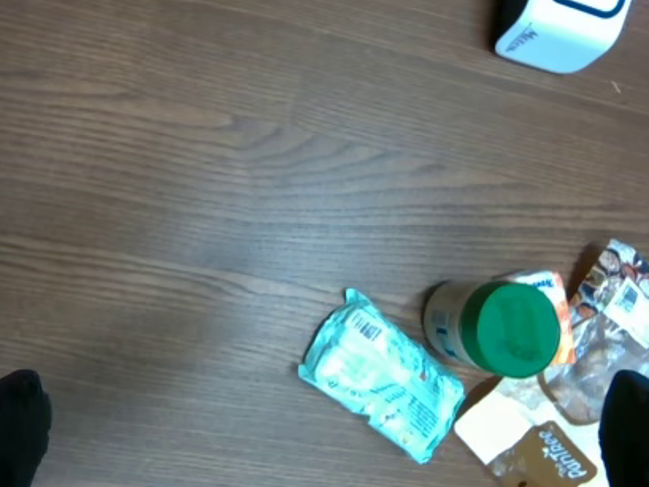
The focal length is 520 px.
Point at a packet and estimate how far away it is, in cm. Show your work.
Location: (367, 365)
Opposite edges: (322, 329), (451, 422)
Apparent size = √((451 − 322)² + (422 − 329)²) = 159 px
Physical size ≈ 12.0 cm
Depth = focal length × physical size / apparent size = 520 × 12.0 / 159 = 39.2 cm
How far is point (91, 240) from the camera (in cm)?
38.1
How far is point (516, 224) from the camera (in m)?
0.457
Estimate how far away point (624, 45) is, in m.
0.504
